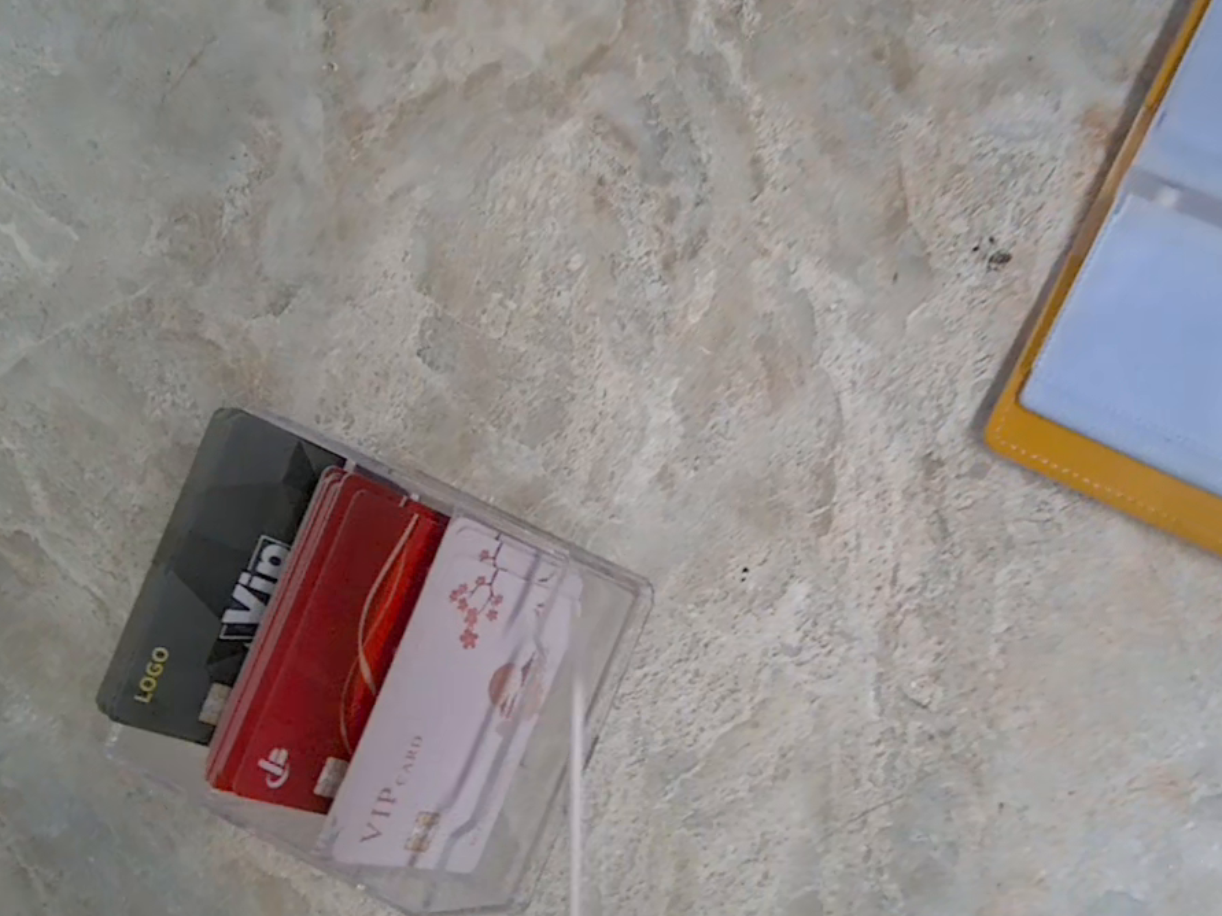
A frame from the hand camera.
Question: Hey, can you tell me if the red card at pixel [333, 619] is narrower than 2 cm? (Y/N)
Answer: N

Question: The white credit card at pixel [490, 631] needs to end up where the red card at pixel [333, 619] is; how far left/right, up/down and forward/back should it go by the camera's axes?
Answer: left 4.2 cm, then up 0.4 cm, then back 1.0 cm

